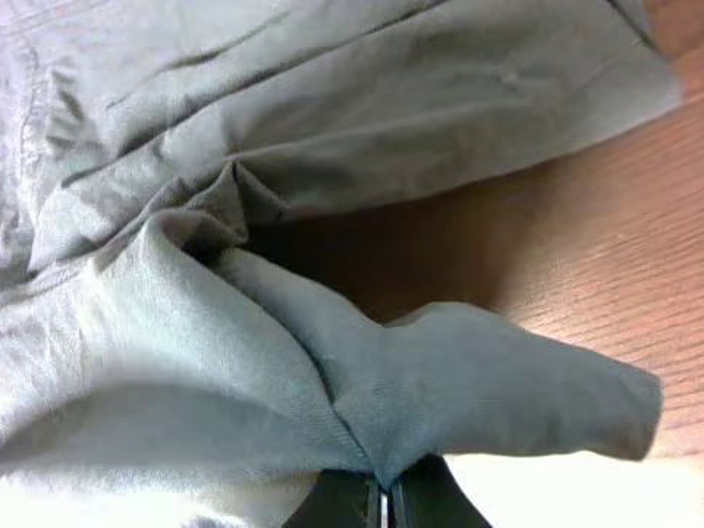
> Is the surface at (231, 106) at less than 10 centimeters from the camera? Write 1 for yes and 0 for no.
0
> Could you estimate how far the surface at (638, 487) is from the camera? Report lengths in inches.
Somewhere near 9.3 inches.
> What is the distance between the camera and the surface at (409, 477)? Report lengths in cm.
6.4 centimeters from the camera.
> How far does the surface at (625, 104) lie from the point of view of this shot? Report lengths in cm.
Maybe 22.5 centimeters.
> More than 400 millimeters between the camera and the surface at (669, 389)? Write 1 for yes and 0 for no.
0
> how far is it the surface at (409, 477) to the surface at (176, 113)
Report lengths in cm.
Roughly 32.1 centimeters.
